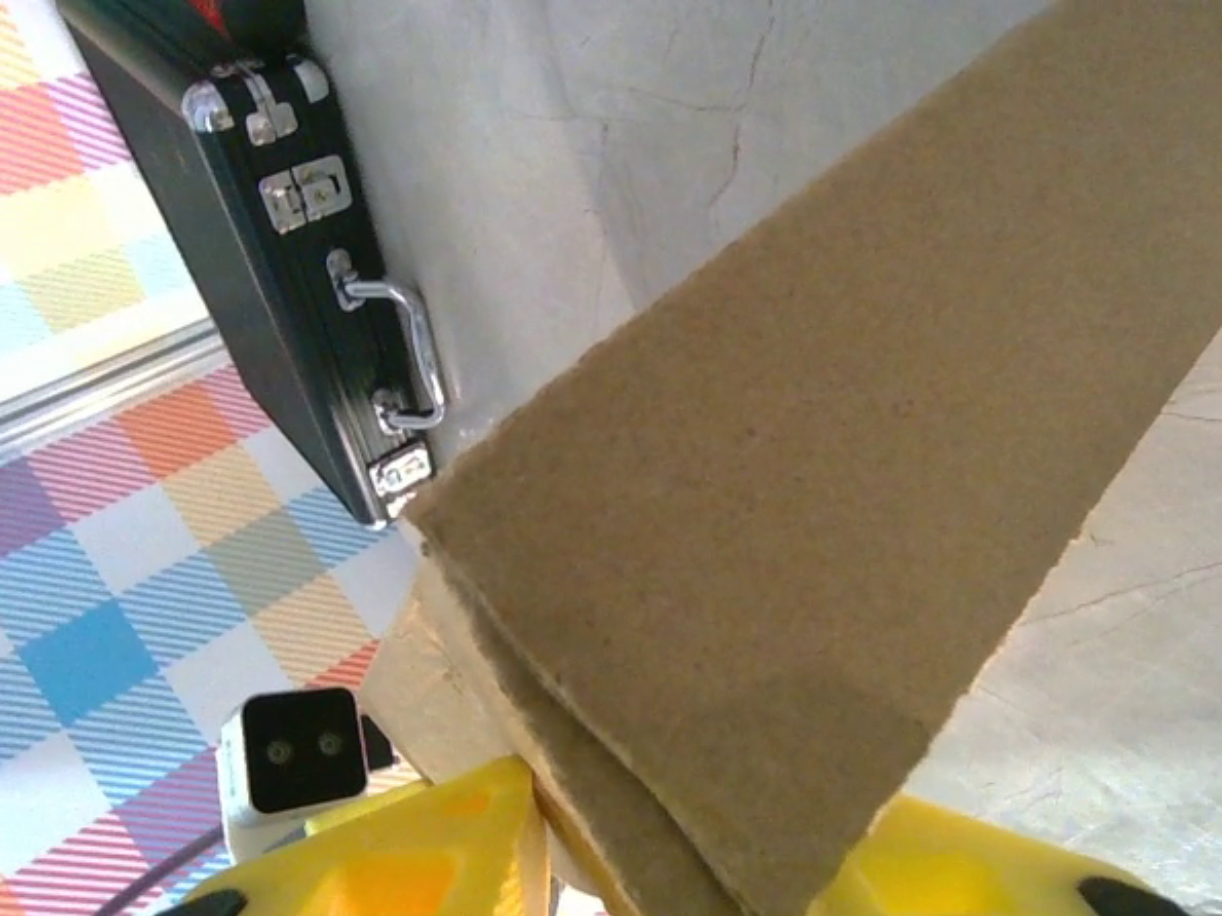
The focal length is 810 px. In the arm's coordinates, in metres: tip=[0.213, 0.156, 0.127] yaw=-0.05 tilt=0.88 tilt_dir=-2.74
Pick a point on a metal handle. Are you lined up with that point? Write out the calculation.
Metal handle: at (354, 292)
Where the gripper would land, going straight down: (1144, 354)
Offset right in the image ≈ -0.350 m
Offset up in the image ≈ -0.135 m (measured parallel to the ground, though from here the point appears above the landing spot)
Image right, in the arm's axes = (cos(yaw), sin(yaw)) = (cos(-0.05), sin(-0.05)) = (0.999, -0.050)
Image up, in the arm's axes = (-sin(yaw), cos(yaw)) = (0.050, 0.999)
Move = offset right × image right + offset up × image up = -0.350 × (0.999, -0.050) + (-0.135) × (0.050, 0.999) = (-0.356, -0.117) m
Target = tip + move = (0.213, 0.156) + (-0.356, -0.117) = (-0.143, 0.039) m
Length of the move = √((-0.356)² + (-0.117)²) = 0.375 m
Lined up (within 0.02 m)? 0.375 ≥ 0.02, so no
